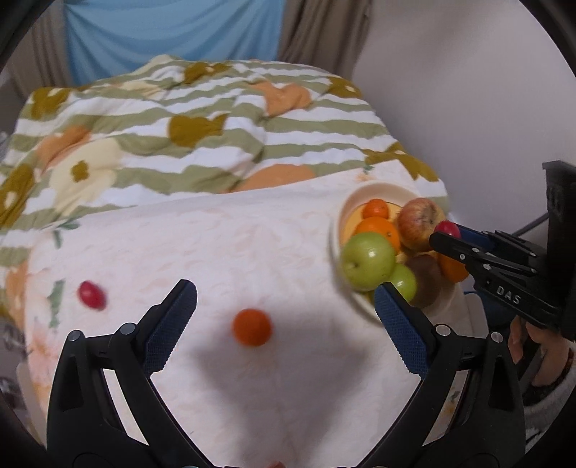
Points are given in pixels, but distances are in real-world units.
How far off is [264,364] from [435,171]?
892 mm

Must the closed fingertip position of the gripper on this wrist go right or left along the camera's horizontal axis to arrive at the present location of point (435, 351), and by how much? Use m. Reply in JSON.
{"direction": "right", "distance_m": 0.054}

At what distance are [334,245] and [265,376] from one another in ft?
0.498

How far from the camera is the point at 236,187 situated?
48.3cm

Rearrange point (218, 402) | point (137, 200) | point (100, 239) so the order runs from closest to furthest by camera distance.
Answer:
point (218, 402), point (100, 239), point (137, 200)

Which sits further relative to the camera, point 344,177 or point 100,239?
point 344,177

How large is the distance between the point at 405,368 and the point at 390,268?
0.145 meters

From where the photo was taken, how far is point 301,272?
0.239 meters

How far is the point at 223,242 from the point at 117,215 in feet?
0.521

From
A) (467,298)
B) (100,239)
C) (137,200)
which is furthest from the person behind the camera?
(137,200)

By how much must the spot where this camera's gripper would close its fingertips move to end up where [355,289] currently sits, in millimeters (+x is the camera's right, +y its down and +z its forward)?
(63, 28, 58)

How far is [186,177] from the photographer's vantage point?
0.435m

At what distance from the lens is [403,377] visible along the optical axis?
0.187 meters

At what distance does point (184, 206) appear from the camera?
0.260 meters

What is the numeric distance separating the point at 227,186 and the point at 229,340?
0.341m

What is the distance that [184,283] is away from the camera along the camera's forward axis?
9.8 cm

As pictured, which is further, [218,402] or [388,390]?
[388,390]

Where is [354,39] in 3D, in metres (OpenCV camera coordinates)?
(0.369, -0.998, 0.873)

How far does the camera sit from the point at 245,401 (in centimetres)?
15.8

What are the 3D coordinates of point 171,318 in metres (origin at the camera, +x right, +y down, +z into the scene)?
(-0.049, 0.042, 0.078)

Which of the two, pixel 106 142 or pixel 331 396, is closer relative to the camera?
pixel 331 396

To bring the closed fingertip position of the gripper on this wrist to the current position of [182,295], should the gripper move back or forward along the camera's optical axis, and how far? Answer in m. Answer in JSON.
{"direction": "back", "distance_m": 0.040}

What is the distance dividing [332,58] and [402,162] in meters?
0.996

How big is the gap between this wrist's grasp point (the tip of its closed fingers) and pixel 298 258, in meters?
0.117

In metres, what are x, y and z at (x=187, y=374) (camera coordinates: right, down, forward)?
(-0.097, 0.150, 0.161)

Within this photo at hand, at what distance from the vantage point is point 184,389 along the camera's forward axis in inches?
5.97

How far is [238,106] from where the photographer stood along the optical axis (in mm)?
587
